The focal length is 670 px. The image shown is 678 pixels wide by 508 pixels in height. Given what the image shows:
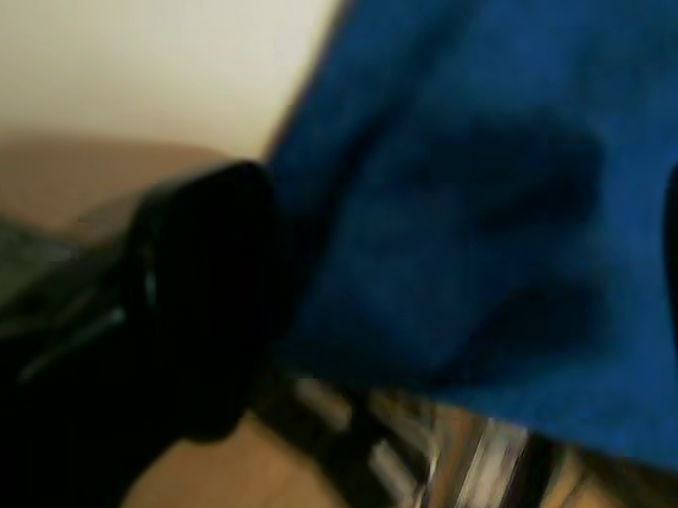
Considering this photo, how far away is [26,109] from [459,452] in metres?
0.88

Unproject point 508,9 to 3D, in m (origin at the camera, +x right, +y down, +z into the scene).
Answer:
(0.032, -0.046, 0.119)

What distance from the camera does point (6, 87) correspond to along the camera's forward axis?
12.0cm

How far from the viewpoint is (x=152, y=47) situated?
119 millimetres

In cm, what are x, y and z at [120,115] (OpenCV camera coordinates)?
(-3.5, -2.3, 12.1)

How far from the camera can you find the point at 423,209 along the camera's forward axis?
0.13 meters

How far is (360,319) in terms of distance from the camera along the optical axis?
0.13 meters

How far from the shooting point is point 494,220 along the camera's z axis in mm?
129

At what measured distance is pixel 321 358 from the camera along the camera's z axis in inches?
5.19

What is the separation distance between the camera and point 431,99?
0.12m

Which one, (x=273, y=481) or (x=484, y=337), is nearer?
(x=484, y=337)

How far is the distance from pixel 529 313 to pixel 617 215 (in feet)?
0.09

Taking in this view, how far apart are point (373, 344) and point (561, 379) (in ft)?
0.14

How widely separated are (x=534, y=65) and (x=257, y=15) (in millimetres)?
51

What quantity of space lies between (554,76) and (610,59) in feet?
0.04

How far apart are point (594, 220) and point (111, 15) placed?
0.09m

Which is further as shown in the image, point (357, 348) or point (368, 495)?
point (368, 495)

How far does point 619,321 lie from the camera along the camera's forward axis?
0.430ft

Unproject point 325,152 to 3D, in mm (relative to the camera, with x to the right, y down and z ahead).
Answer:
(-2, -18, 122)

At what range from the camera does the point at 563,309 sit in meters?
0.13
